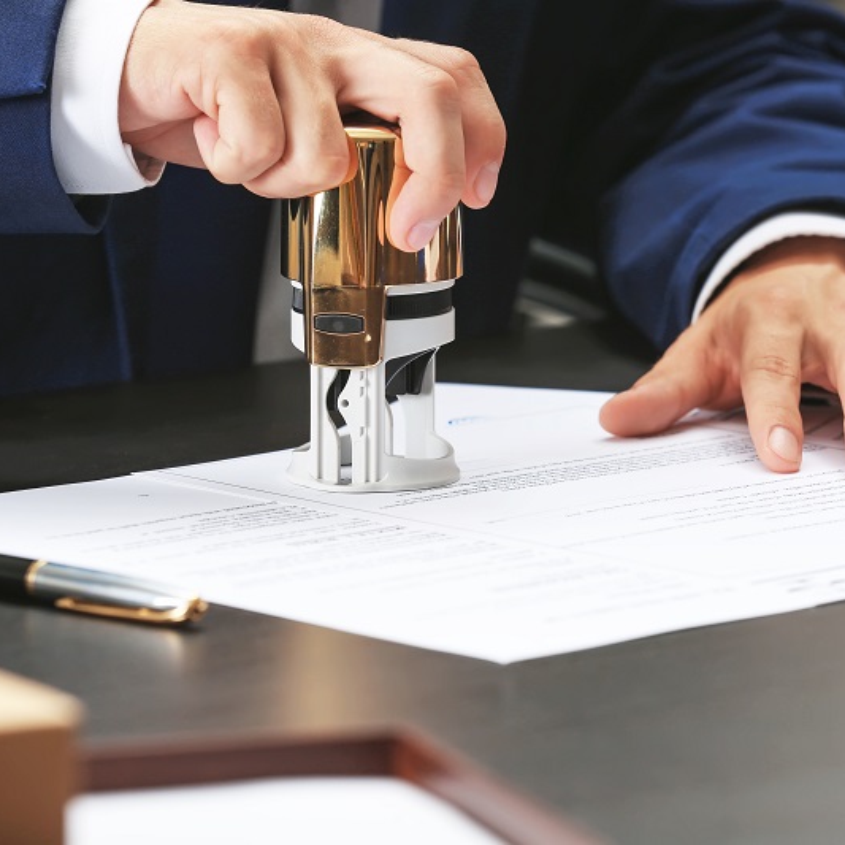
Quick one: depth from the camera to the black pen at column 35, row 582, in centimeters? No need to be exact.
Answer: 70 cm.
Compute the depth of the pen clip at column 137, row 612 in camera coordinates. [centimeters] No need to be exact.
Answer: 69 cm.
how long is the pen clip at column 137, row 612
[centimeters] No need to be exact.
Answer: 4 cm.
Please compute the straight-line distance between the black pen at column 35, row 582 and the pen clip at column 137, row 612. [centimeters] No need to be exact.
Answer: 3 cm.
